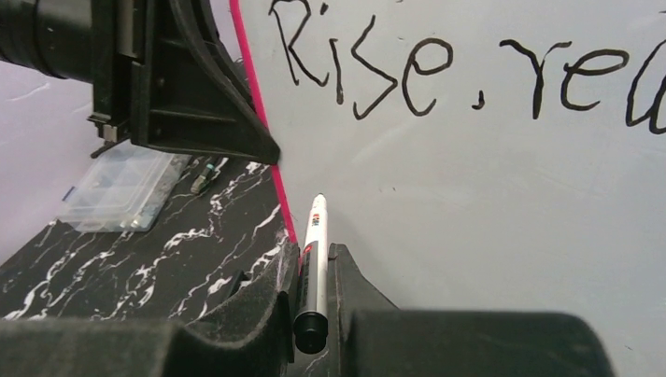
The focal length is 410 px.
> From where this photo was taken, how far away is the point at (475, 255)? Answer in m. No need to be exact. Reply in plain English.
The point at (475, 255) sits about 0.23 m away.
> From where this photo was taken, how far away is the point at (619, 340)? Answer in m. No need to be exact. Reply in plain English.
The point at (619, 340) sits about 0.22 m away.
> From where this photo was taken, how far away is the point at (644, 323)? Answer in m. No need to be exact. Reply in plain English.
The point at (644, 323) sits about 0.20 m away.
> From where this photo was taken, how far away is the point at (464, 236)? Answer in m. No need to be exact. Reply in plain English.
The point at (464, 236) sits about 0.23 m away.
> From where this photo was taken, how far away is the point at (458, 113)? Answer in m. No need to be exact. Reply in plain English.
The point at (458, 113) sits about 0.20 m away.
